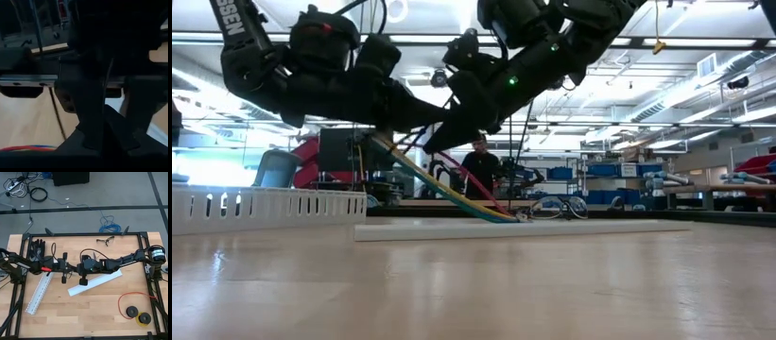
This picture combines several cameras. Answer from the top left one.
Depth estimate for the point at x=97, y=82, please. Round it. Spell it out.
Twelve centimetres
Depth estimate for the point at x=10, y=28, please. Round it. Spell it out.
Three hundred fifty-four centimetres
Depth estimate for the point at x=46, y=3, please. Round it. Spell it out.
Three hundred fourteen centimetres
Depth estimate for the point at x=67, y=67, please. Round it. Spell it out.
Thirteen centimetres
